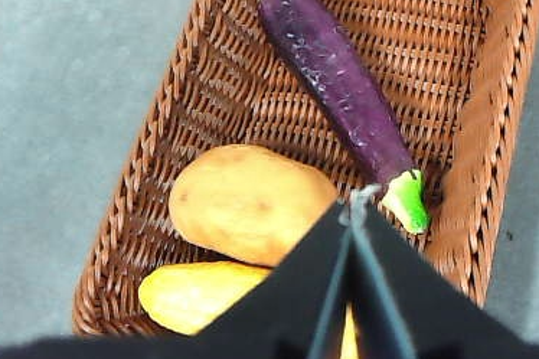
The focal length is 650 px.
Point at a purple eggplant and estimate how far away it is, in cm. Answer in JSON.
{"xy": [326, 75], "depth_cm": 35.9}
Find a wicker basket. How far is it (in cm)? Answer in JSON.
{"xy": [509, 35], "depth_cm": 33.7}
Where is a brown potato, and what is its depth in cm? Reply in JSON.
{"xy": [247, 202], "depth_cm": 31.4}
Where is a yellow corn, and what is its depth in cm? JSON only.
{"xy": [196, 296], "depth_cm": 31.3}
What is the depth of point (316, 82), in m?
0.360
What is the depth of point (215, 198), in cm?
31.8
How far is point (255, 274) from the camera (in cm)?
31.7
